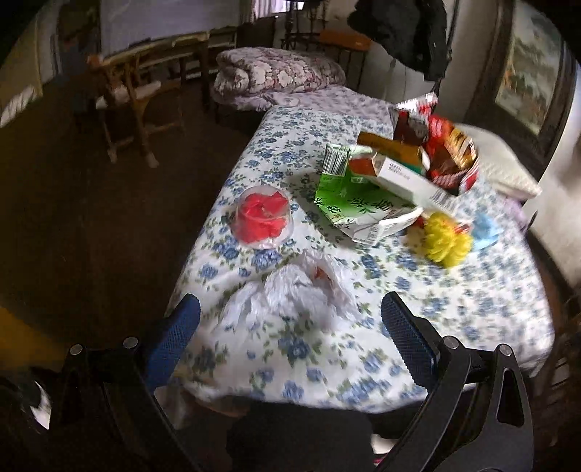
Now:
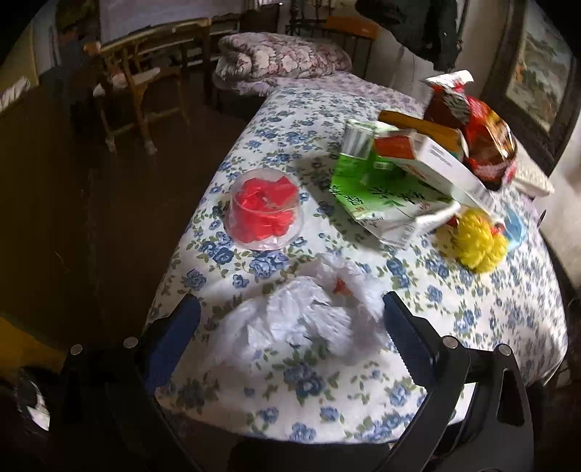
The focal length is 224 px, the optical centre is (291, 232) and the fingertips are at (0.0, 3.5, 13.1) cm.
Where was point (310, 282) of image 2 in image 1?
[296, 267]
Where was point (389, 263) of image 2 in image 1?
[363, 258]
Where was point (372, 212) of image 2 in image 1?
[348, 218]
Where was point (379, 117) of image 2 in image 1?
[358, 138]
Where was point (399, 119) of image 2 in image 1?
[374, 140]
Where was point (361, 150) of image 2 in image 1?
[338, 169]
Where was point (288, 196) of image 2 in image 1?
[281, 207]
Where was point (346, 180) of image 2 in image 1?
[328, 193]
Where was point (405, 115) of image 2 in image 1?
[378, 136]
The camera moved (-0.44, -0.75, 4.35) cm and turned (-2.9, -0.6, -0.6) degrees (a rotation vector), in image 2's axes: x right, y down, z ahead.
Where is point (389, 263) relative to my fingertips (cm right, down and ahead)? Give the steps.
In image 1: (363, 258)
Lens distortion: too large to triangulate
Depth by eye ≈ 14.9 cm
Right of the camera ≈ 7.1 cm
Down from the camera ≈ 2.3 cm
Offset = (right, down, depth) - fingertips = (7.1, 2.3, 14.9) - (0.0, 3.5, 13.1) = (7.1, -1.2, 1.8) cm
Between the fingers? no
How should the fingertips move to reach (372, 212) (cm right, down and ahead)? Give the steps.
In image 1: (348, 218)
Lens distortion: too large to triangulate
Depth by eye ≈ 14.6 cm
Right of the camera ≈ 5.6 cm
Down from the camera ≈ -1.3 cm
Offset = (right, down, depth) - fingertips = (5.6, -1.3, 14.6) - (0.0, 3.5, 13.1) = (5.6, -4.8, 1.5) cm
Between the fingers? no
